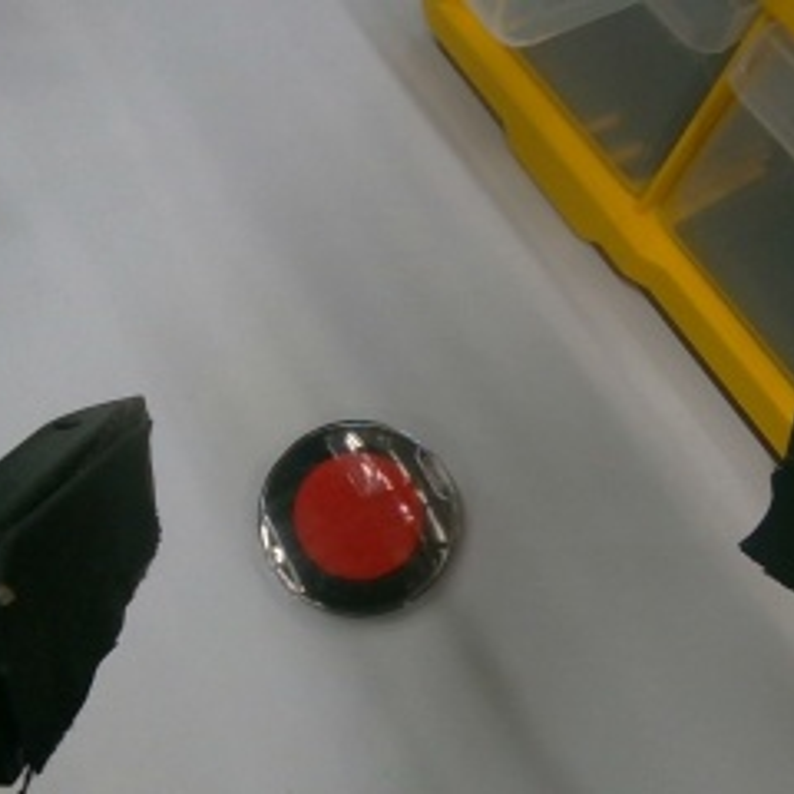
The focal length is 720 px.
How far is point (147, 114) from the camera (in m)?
0.286
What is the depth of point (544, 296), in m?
0.267
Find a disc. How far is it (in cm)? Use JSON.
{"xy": [358, 514], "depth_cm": 22.2}
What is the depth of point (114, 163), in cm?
27.5
